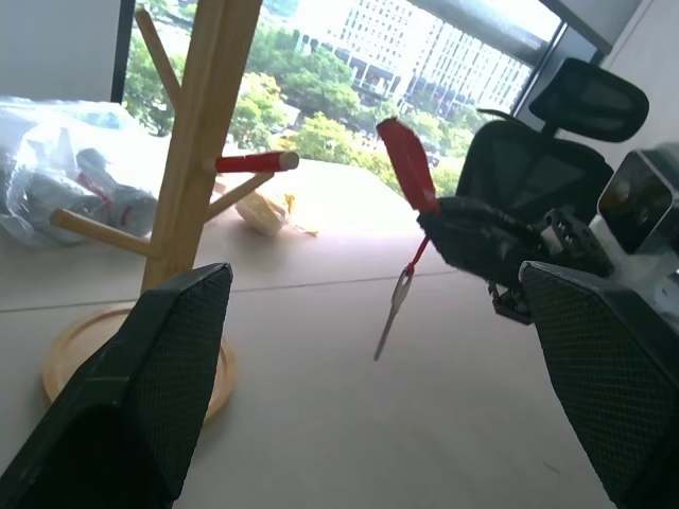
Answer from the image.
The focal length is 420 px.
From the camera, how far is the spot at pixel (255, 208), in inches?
21.1 in

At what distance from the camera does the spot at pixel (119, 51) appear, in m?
0.753 m

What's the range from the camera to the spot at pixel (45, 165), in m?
0.415 m

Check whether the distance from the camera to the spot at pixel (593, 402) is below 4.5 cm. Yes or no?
no

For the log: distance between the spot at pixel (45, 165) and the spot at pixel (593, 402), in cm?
49.6 cm

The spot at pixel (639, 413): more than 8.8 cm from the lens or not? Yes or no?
no

